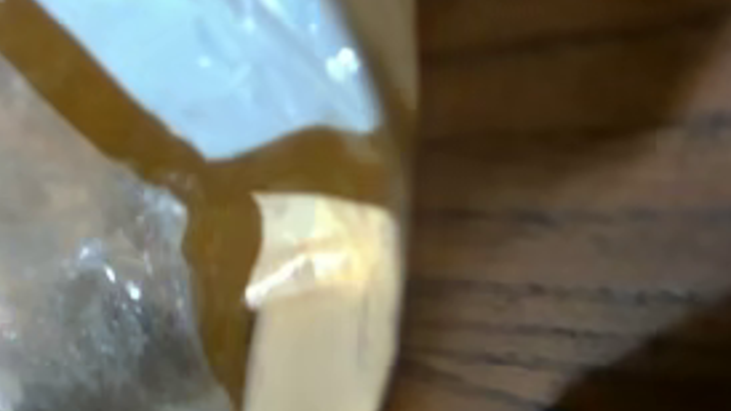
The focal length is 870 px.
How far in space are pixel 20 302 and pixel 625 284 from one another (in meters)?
0.073

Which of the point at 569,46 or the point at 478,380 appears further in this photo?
the point at 478,380

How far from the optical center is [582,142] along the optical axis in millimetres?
83

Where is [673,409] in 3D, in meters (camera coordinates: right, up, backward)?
(0.031, -0.020, -0.090)

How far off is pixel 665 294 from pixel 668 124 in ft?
0.056

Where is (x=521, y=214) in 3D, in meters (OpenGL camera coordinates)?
(0.016, -0.001, -0.090)

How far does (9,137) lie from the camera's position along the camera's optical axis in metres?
0.101

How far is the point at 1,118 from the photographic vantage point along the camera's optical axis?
100 millimetres

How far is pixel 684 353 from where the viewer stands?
86 millimetres

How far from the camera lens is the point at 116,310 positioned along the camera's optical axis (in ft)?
0.339

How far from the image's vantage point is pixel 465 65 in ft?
0.286

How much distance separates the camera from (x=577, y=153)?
0.084 meters

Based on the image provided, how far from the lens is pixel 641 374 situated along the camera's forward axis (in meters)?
0.090

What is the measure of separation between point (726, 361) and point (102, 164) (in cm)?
6.9

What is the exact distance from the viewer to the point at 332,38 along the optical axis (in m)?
0.084

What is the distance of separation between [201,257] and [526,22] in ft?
0.145

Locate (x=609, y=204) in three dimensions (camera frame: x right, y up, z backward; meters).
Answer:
(0.023, 0.000, -0.084)

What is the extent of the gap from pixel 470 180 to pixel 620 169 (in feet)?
0.053
